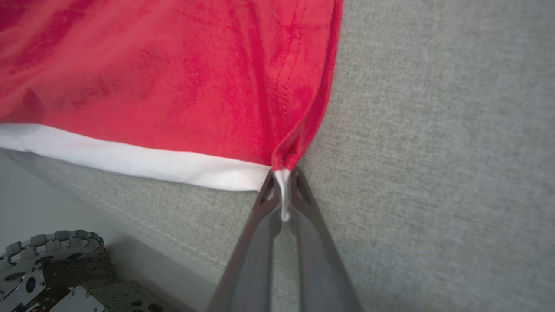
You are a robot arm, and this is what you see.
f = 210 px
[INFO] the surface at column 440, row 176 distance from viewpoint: 2.9 in.
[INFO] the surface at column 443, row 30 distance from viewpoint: 3.2 in.
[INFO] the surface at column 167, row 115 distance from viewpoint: 4.4 in.
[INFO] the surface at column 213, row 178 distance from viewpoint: 4.0 in.
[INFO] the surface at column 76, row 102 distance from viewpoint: 4.9 in.
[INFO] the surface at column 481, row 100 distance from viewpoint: 2.9 in.
